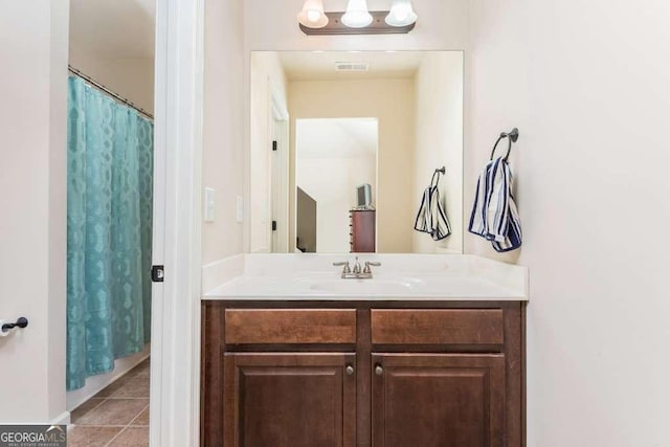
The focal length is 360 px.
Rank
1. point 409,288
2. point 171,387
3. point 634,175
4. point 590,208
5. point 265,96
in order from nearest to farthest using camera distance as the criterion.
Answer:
point 634,175 < point 590,208 < point 171,387 < point 409,288 < point 265,96

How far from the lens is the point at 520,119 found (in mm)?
1312

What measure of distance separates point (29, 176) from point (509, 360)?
2161 mm

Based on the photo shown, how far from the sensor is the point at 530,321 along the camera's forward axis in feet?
4.14

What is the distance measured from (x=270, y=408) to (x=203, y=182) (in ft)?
2.74

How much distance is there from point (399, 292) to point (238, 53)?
1.36m

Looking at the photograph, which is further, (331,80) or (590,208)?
(331,80)

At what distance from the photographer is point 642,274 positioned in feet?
2.58

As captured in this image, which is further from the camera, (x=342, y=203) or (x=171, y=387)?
(x=342, y=203)

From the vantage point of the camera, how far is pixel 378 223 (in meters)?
1.93

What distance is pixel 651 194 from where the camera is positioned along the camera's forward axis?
760mm

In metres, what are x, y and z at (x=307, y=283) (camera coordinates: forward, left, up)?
(1.65, 0.13, -0.28)

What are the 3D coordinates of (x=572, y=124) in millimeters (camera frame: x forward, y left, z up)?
(1020, -677, 284)

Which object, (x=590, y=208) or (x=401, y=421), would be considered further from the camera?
(x=401, y=421)

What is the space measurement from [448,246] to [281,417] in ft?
3.74

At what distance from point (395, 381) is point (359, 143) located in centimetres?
120

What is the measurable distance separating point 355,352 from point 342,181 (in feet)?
3.17

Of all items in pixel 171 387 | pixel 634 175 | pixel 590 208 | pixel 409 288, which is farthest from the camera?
pixel 409 288

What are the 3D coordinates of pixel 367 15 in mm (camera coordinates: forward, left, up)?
(1817, -168, 1060)

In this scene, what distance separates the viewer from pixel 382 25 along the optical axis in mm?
1851

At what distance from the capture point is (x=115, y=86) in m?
3.00

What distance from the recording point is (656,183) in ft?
2.45

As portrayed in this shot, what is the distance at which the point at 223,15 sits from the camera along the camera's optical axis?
1502mm
